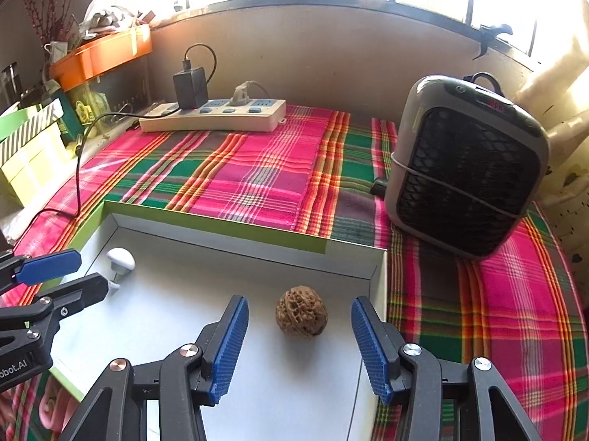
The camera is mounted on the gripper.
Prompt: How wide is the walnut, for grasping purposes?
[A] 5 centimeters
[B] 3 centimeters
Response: [B] 3 centimeters

